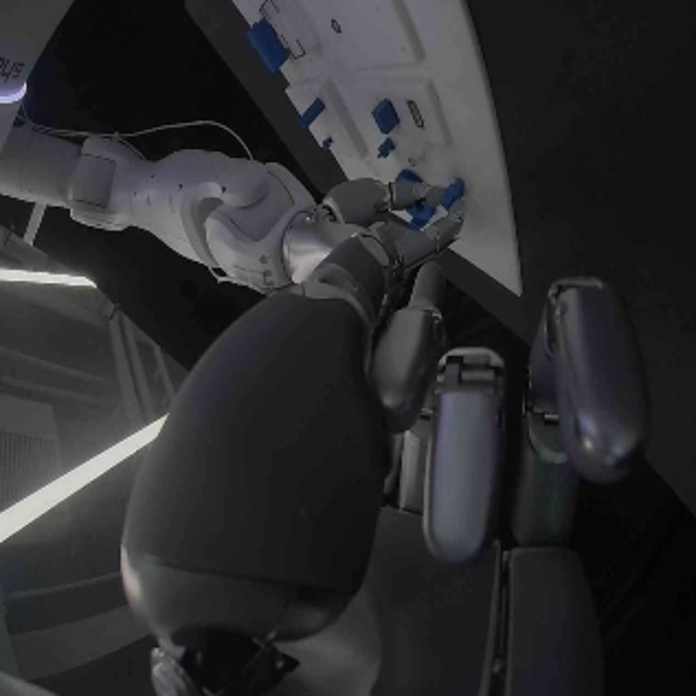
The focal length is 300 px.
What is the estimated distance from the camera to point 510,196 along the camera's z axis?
0.218 meters

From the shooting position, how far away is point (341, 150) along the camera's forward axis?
16.44 inches

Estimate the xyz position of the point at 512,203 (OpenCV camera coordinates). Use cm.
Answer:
(14.4, -9.9, 22.4)

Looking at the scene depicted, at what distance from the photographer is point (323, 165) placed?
616 mm

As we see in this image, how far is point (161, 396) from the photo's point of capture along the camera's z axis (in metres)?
2.561

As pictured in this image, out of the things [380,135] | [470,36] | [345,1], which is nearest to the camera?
[470,36]

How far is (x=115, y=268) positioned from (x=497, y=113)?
1717mm

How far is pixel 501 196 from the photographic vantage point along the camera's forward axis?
8.79 inches

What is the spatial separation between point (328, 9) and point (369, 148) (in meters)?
0.179

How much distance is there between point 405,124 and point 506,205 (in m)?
0.112

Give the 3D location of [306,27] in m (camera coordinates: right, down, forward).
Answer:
(-0.044, -0.274, 0.244)

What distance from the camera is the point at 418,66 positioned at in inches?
7.40

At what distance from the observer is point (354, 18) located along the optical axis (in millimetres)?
183

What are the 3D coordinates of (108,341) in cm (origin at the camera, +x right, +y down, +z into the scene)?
(-247.8, -2.6, 250.4)

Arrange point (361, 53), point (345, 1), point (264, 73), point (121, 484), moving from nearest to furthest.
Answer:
point (345, 1)
point (361, 53)
point (264, 73)
point (121, 484)

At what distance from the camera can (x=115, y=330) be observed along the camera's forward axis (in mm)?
2442

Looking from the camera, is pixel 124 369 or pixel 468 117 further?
pixel 124 369

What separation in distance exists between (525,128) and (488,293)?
0.249 metres

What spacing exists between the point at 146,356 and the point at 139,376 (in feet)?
0.607

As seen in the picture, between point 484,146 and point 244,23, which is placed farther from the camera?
point 244,23

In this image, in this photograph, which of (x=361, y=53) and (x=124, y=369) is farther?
(x=124, y=369)

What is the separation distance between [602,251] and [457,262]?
0.822 ft

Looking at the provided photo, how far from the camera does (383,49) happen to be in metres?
0.190
